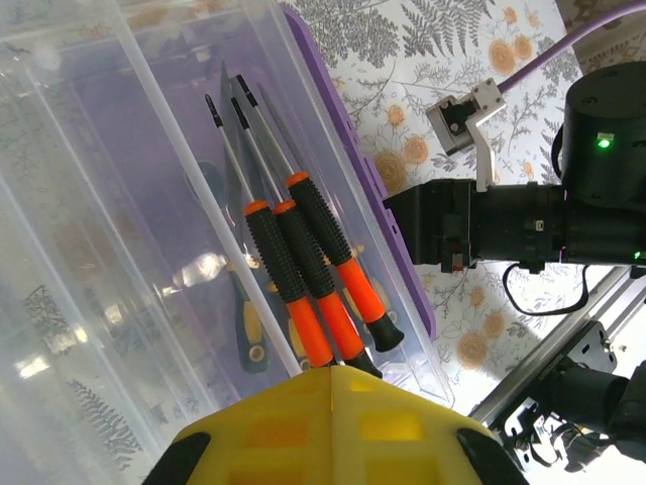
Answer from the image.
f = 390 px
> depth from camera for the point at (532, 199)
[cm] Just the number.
25.9
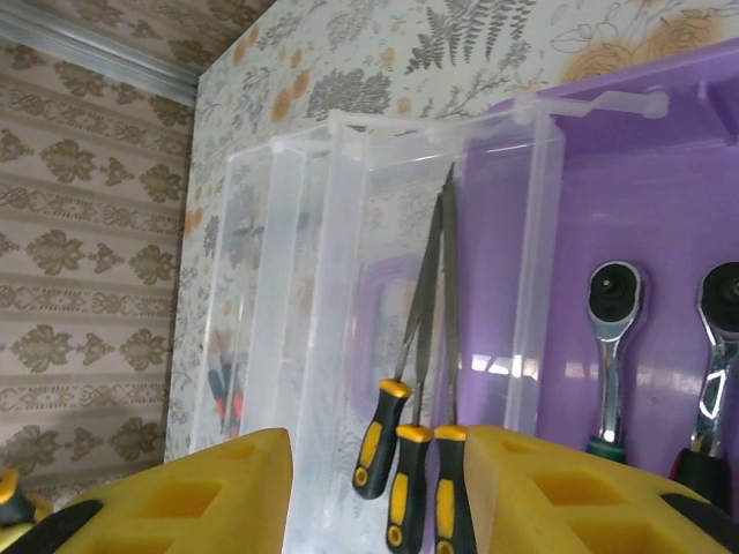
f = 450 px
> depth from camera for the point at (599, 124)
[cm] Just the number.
20.0
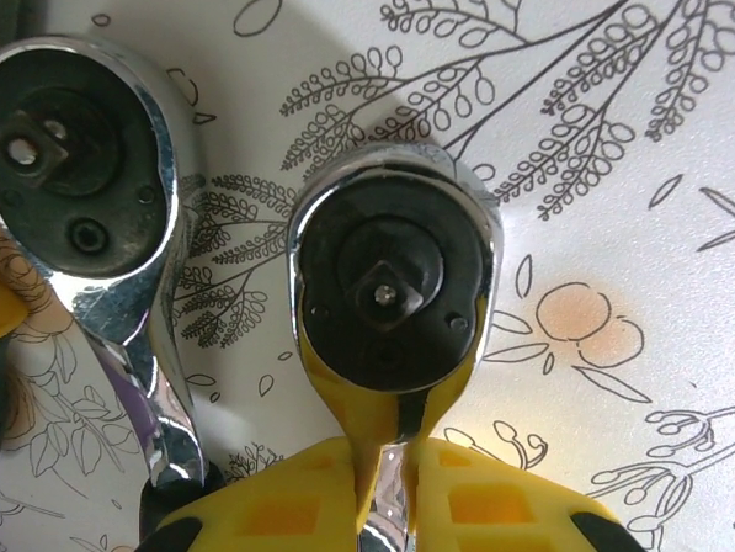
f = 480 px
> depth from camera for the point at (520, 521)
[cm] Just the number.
6.6
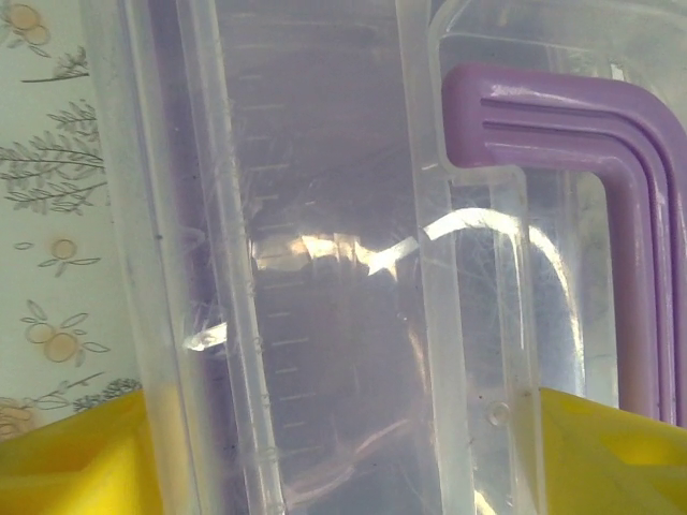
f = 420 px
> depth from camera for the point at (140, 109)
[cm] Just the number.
17.7
